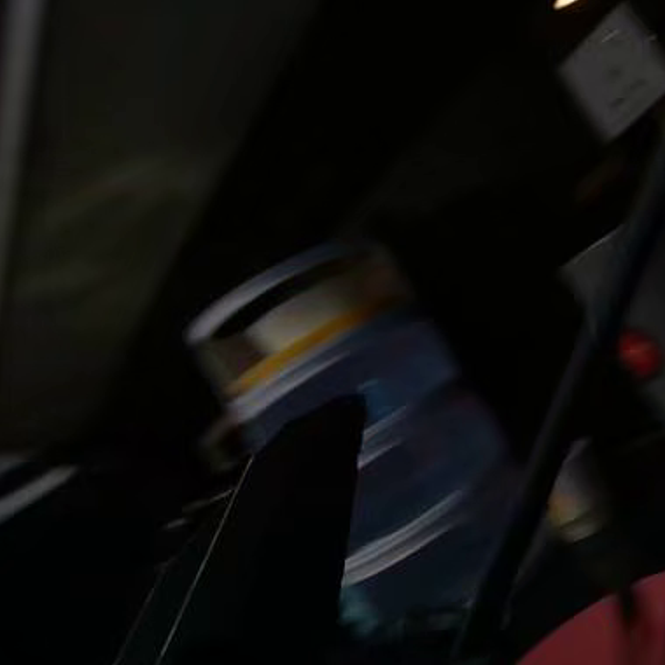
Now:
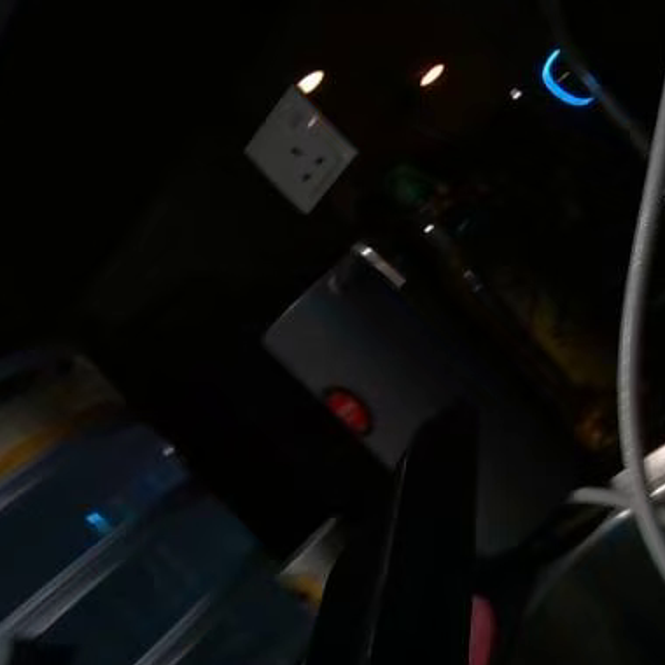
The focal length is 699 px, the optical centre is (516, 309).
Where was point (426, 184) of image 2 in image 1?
out of view
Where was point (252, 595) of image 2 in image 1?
[501, 495]
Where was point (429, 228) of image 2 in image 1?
out of view
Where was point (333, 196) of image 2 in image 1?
[642, 125]
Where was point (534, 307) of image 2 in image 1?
out of view
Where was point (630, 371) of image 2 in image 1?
out of view
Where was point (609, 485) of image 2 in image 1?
out of view
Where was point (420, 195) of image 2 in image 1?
out of view
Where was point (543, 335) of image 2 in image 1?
out of view
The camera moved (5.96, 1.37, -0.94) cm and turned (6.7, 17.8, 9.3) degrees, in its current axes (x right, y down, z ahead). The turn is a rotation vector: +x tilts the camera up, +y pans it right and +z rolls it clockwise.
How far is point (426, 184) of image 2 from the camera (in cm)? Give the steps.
In image 1: out of view, so can't triangulate
Estimated depth ≈ 52.9 cm
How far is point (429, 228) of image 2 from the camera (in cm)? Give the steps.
In image 1: out of view, so can't triangulate
Estimated depth ≈ 51.6 cm
